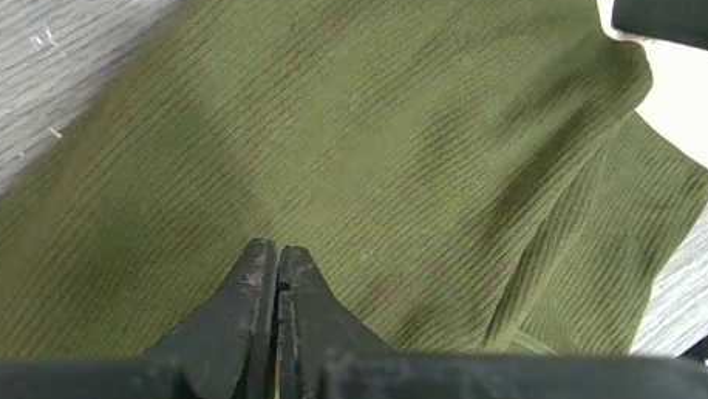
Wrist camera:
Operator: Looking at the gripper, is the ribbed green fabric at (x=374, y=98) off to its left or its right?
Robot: Right
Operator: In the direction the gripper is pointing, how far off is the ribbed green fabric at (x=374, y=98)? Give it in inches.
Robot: About 1.8in
